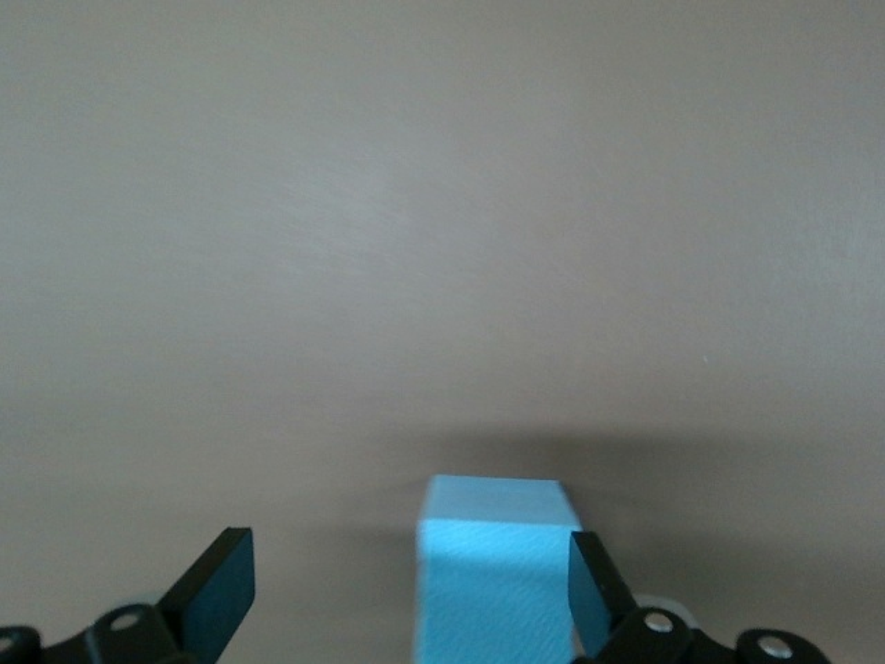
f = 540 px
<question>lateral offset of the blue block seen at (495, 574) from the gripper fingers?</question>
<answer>Should be 0.027 metres to the right.</answer>
